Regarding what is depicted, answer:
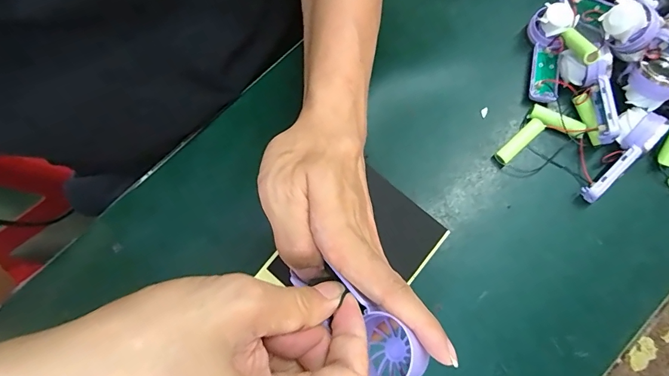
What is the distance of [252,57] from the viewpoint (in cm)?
35.3

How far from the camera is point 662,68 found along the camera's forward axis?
30.9 cm

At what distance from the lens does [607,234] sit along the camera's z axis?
1.050 feet

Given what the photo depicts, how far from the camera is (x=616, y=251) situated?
0.318 metres

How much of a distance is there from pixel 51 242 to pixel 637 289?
125.9cm

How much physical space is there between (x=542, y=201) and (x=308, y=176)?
22.9cm

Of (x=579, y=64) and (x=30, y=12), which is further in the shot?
(x=579, y=64)

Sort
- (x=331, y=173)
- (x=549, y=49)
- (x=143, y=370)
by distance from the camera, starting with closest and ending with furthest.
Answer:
(x=143, y=370)
(x=331, y=173)
(x=549, y=49)

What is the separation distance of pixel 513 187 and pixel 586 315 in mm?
121

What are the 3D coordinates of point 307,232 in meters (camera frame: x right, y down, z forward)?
(-0.014, 0.024, 0.221)

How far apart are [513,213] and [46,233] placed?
3.873ft

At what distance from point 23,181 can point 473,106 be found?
3.433 ft

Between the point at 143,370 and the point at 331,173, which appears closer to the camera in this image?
the point at 143,370

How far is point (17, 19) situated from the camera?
234mm

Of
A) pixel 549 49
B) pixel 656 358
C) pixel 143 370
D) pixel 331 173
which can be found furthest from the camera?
pixel 549 49

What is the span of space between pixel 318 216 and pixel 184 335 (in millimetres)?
89

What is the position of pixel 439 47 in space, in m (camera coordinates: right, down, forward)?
(0.106, -0.140, 0.379)

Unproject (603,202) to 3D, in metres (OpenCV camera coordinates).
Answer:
(0.240, 0.013, 0.325)

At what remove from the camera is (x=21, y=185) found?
38.79 inches

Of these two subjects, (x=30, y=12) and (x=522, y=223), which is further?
(x=522, y=223)

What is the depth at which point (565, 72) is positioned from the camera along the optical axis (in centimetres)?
34.3

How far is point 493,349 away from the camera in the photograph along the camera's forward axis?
0.315 m

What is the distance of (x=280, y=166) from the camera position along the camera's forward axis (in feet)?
0.762
